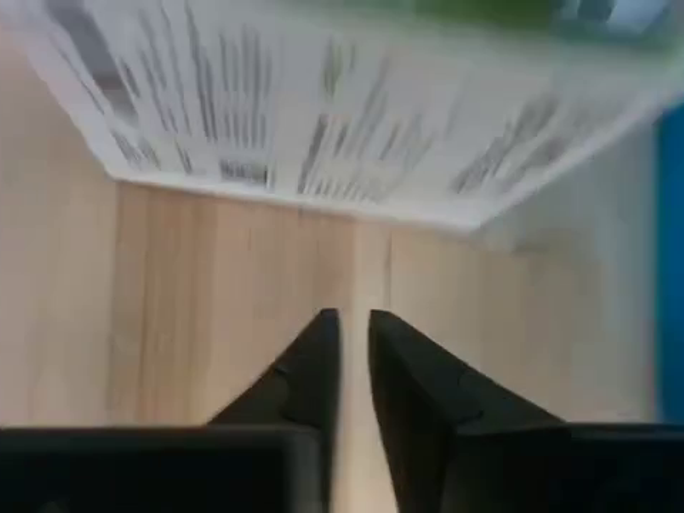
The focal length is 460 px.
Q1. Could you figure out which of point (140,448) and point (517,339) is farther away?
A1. Point (517,339) is further away.

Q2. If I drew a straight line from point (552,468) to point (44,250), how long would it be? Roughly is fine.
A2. Approximately 6 inches.

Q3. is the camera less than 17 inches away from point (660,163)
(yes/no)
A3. Yes.

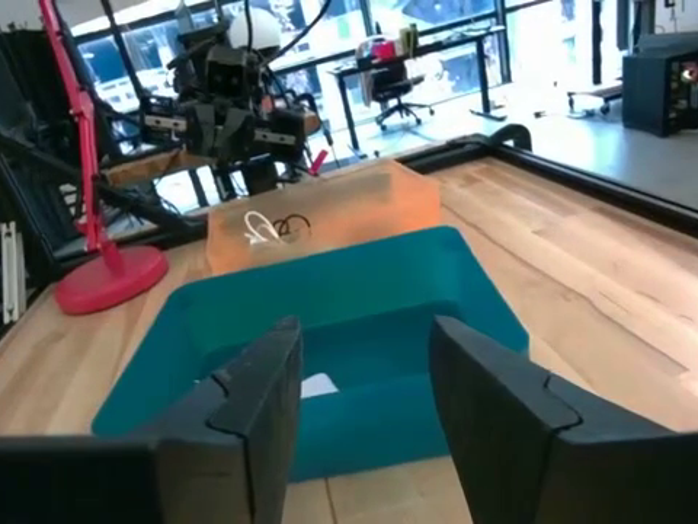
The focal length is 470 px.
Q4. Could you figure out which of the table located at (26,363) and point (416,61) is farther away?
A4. Point (416,61) is further away.

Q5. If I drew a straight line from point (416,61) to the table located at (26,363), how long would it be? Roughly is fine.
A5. Approximately 141 inches.

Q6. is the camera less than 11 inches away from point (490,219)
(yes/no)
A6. No.

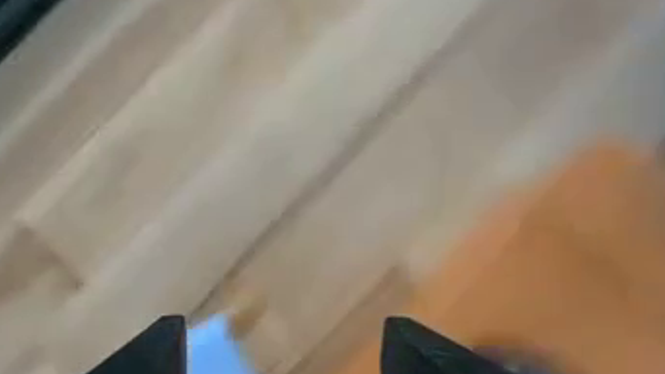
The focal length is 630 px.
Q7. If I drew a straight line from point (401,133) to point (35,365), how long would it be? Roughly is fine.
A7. Approximately 7 inches.

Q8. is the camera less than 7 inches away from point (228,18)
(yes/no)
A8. No.

